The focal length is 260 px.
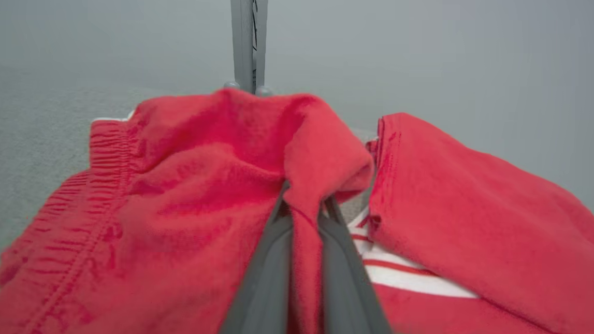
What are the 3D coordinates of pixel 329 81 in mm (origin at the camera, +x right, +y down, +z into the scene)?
(65, -174, 510)

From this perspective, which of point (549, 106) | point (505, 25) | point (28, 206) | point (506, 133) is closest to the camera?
point (28, 206)

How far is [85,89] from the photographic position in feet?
0.86

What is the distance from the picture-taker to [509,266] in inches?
6.15

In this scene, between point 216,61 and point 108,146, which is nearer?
point 108,146

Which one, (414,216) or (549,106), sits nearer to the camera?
(414,216)

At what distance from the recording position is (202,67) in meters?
0.53

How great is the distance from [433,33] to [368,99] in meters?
0.16

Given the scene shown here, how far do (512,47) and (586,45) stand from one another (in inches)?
4.81

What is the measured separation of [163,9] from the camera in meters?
0.47

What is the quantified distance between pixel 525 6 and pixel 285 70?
41.6cm

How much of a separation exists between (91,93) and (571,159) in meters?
0.88

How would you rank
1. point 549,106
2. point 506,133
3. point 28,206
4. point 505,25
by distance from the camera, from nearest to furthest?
point 28,206 < point 505,25 < point 549,106 < point 506,133

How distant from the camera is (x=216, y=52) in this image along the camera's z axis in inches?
19.92

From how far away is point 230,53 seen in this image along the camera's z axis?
50.3cm

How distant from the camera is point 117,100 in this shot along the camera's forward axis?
256 mm

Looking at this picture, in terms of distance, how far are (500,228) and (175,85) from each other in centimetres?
61.3

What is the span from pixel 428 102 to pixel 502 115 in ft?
0.52

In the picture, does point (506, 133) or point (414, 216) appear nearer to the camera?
point (414, 216)

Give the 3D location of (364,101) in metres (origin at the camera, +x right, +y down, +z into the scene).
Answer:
(0.141, -0.139, 0.528)

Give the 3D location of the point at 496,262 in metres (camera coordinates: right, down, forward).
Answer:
(0.132, 0.063, 0.158)

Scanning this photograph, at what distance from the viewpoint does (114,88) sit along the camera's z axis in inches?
10.90

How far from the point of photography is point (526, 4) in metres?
0.37
